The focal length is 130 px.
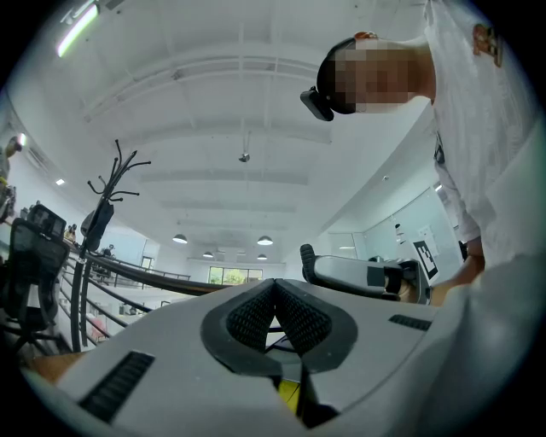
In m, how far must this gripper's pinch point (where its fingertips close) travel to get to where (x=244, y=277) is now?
7.808

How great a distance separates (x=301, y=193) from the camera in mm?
4593

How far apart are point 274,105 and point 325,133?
4.507 ft

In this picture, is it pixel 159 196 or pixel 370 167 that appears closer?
pixel 370 167

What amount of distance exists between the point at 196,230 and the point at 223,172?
142.90 inches

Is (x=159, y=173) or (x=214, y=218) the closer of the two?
(x=159, y=173)

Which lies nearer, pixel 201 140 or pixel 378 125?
pixel 378 125

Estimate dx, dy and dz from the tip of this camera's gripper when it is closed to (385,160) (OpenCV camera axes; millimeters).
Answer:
(1659, -933, 1374)

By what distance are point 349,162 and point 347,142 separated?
0.502 meters

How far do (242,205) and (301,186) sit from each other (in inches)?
93.11

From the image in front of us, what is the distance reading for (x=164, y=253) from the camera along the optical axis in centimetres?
508.3

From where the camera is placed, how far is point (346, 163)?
7.997 feet

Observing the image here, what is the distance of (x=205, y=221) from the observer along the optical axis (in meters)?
5.539

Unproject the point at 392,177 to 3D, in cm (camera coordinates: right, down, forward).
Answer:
(321.4, -115.5, 269.9)

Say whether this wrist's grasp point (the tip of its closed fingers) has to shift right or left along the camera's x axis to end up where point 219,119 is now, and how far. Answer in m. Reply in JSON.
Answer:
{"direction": "left", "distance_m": 1.202}

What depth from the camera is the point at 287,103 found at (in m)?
2.088

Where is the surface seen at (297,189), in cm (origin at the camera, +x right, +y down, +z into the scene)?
(81.6, -103.5, 441.2)

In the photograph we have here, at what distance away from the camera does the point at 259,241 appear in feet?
16.013

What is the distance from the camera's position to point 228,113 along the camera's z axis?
2.192 m

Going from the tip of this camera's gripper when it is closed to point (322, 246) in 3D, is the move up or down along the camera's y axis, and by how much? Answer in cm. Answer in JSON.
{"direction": "down", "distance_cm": 83.9}

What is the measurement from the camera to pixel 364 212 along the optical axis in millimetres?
3928

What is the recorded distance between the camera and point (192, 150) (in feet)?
9.520

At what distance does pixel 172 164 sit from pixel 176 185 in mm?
895

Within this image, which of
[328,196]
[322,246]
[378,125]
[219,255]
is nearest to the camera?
[378,125]

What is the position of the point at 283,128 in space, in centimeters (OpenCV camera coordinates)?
(22.1, -208.5, 259.3)

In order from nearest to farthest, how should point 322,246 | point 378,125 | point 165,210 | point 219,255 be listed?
1. point 378,125
2. point 322,246
3. point 165,210
4. point 219,255

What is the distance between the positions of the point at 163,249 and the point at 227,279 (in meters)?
3.753
